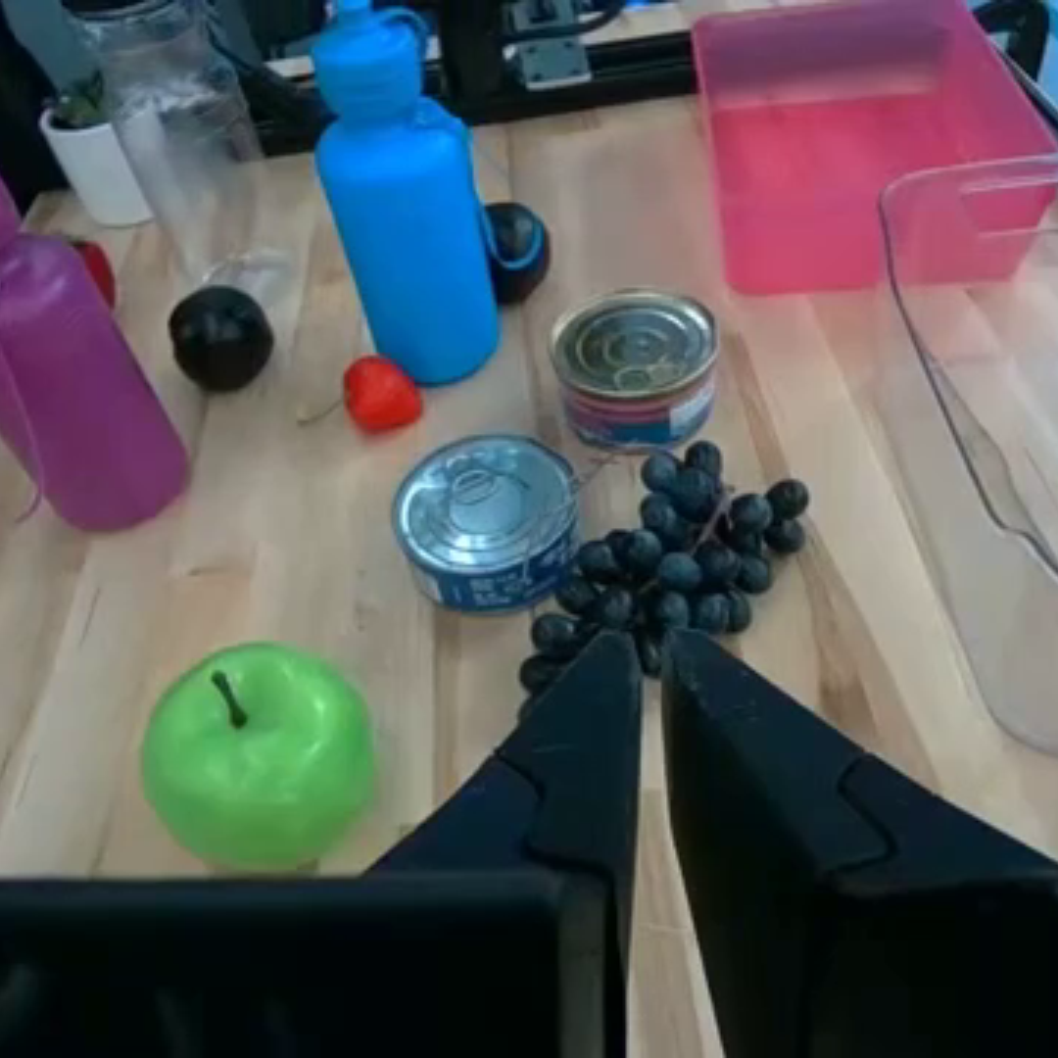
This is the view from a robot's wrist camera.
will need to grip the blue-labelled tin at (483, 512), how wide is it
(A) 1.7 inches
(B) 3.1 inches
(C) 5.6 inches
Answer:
B
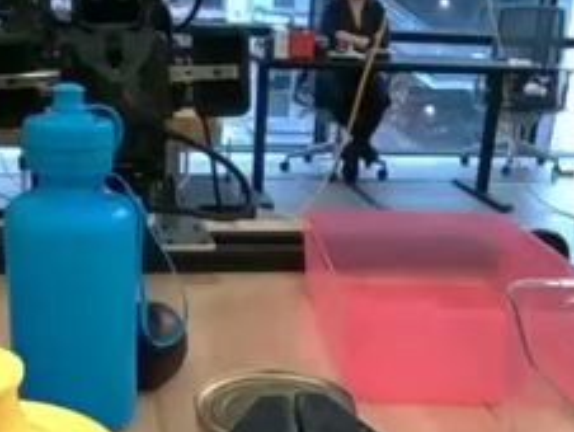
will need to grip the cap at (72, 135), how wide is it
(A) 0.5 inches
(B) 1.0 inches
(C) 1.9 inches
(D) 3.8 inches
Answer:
C
